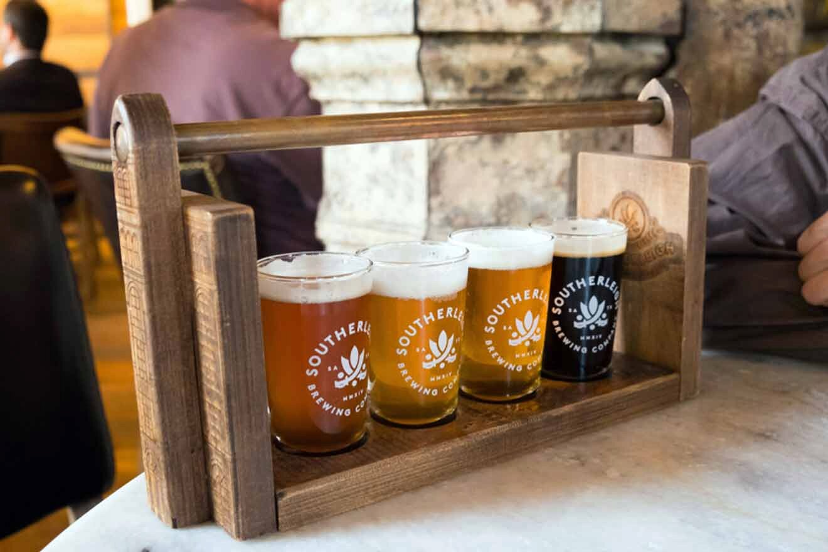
<question>What is the real-world size of the amber beer glass @ 316,347 at its longest? Give it in metres. Roughly is fine.</question>
<answer>0.10 m.</answer>
<question>Measure the pale yellow beer glass @ 416,329 for me, longest side. Give it in metres. Roughly is fine.</question>
<answer>0.09 m.</answer>
<question>Along its longest axis, how long is the carved wooden side panel @ 159,310? Give it in metres. Roughly is fine.</question>
<answer>0.20 m.</answer>
<question>The amber beer glass @ 316,347: how wide? Give it in metres. Roughly is fine.</question>
<answer>0.05 m.</answer>
